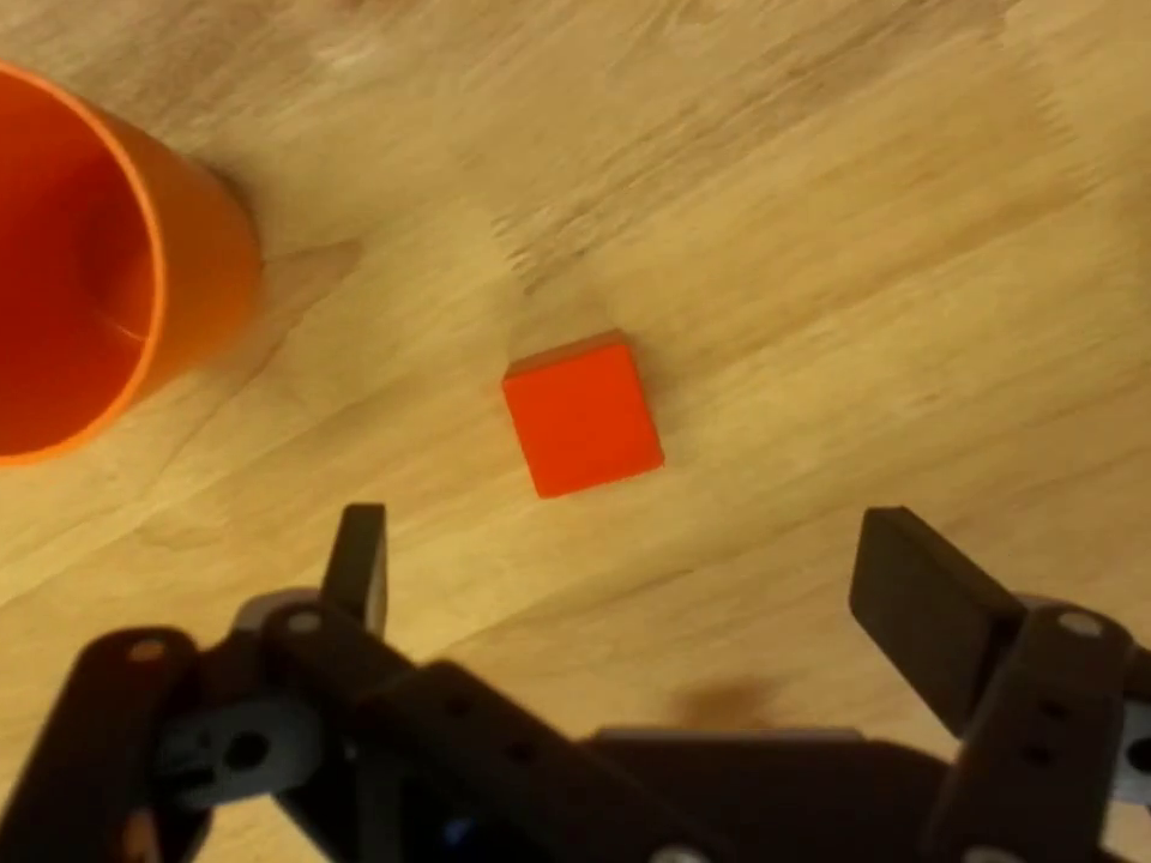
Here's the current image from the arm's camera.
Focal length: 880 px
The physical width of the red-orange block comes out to 31 millimetres.
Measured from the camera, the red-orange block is 213 millimetres away.
